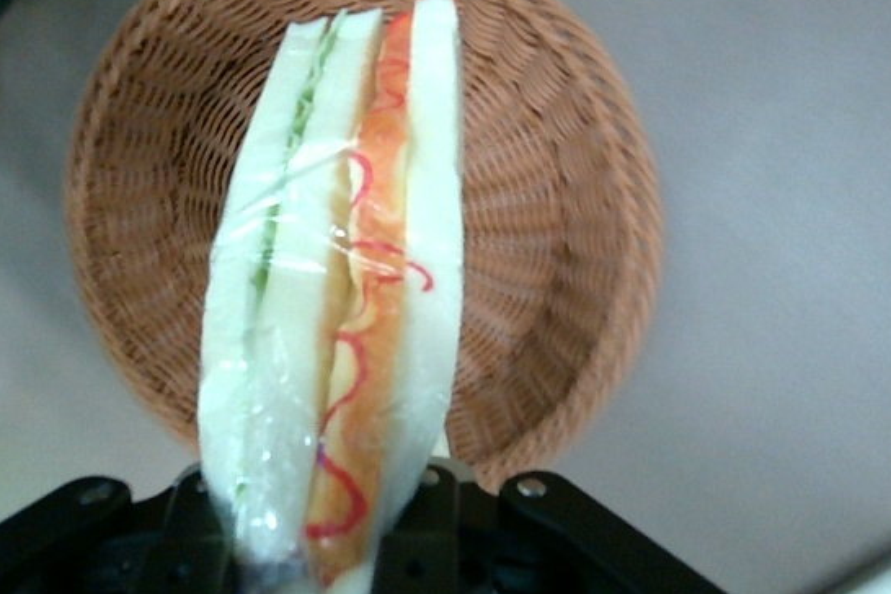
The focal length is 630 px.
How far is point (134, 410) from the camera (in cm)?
40.8
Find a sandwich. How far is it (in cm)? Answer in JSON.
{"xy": [335, 292], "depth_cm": 11.0}
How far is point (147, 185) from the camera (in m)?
0.345
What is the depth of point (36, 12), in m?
0.363
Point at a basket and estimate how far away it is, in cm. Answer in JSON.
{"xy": [560, 173], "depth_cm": 32.1}
